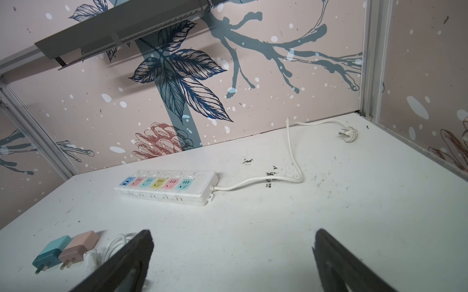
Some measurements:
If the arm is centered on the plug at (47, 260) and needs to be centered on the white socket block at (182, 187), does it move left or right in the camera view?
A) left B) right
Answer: B
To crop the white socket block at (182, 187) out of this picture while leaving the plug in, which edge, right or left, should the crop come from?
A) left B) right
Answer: B
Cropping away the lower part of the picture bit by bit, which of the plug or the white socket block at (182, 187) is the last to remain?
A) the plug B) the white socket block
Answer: B
